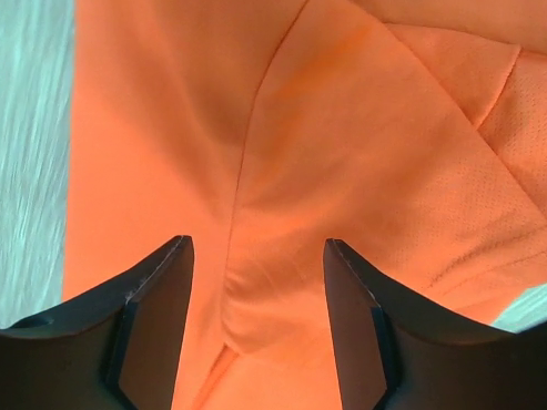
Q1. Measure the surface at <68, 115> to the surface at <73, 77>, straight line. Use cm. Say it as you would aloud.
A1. Two centimetres

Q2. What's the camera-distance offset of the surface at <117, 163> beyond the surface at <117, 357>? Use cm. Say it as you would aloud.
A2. Fourteen centimetres

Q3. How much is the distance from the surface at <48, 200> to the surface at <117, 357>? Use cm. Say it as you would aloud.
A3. Twenty centimetres

